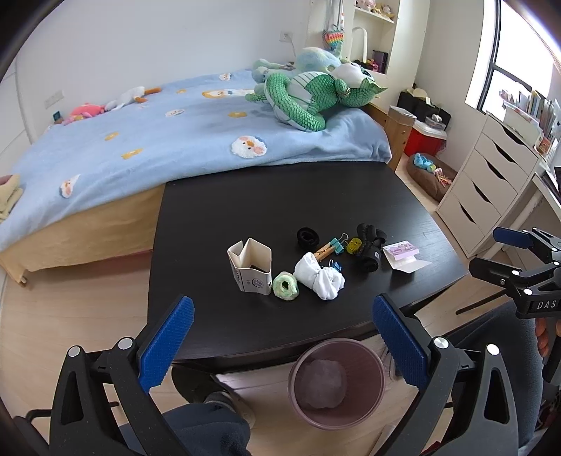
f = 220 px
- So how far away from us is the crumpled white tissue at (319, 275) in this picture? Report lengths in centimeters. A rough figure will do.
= 28
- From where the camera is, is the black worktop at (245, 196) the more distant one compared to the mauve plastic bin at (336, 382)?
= No
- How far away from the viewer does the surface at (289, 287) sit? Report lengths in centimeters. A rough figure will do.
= 27
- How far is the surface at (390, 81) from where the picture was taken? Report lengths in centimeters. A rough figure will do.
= 120
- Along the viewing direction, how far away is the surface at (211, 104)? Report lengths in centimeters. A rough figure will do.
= 74
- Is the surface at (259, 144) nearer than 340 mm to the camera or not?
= No
